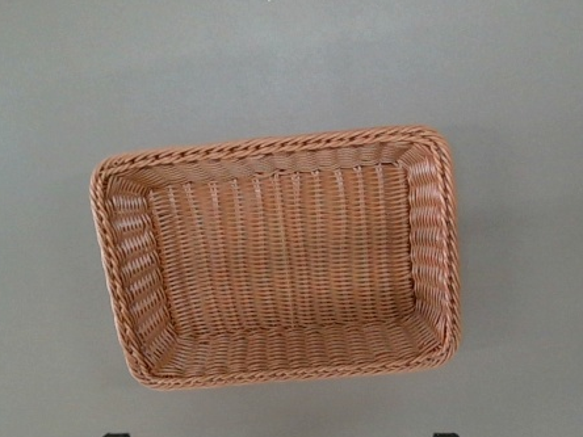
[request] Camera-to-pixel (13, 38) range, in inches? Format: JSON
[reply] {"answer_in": 20.9}
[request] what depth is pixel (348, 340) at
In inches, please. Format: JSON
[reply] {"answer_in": 21.0}
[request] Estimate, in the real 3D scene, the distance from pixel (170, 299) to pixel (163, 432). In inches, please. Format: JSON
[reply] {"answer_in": 6.5}
